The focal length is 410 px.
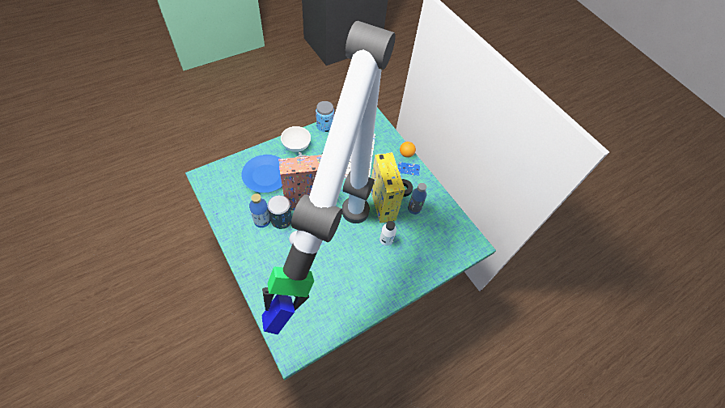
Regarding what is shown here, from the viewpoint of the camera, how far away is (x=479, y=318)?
1984mm

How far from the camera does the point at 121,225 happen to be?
2.10 metres

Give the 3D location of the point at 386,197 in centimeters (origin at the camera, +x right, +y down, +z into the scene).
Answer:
(7.7, -2.0, 132.4)

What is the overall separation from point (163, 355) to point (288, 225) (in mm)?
926

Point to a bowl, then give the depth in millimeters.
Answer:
[295, 138], 1637 millimeters

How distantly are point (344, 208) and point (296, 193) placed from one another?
7.12 inches

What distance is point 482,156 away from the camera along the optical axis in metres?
1.59

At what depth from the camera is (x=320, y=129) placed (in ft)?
5.46

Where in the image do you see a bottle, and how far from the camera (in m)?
(259,211), 1.333 m

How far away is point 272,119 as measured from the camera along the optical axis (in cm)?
255.9

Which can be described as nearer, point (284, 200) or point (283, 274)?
point (283, 274)

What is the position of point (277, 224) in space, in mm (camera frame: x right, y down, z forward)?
(-292, 70, 1394)

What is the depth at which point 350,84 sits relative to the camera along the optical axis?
820 mm

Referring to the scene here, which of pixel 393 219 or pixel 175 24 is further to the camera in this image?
pixel 175 24

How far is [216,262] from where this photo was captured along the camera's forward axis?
203.2 cm

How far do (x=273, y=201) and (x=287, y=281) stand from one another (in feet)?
1.70

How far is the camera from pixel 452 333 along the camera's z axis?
193.5 centimetres

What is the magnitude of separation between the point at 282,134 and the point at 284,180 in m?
0.35

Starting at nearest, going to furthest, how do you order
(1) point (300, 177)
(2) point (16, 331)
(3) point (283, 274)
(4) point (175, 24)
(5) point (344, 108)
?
(5) point (344, 108) < (3) point (283, 274) < (1) point (300, 177) < (2) point (16, 331) < (4) point (175, 24)
